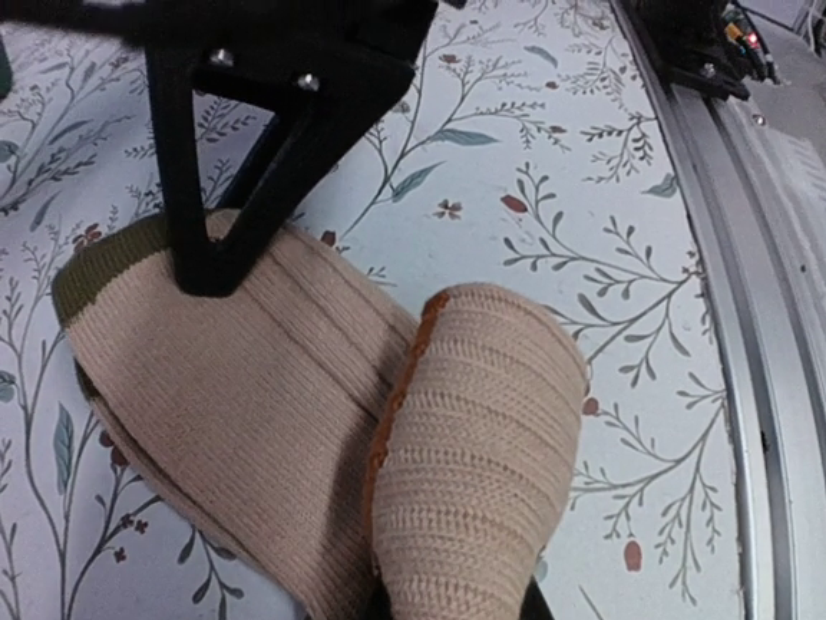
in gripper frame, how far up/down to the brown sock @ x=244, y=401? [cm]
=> It's 2.3cm up.
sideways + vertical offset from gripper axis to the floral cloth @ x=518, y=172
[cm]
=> You'd move 2.5cm to the right and 6.6cm up.
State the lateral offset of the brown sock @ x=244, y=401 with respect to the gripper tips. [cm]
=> Roughly 5.4cm to the left.
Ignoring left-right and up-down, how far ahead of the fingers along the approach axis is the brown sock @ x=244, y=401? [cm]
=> About 3.5cm.
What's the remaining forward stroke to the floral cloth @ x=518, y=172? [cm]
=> Close to 13.7cm.
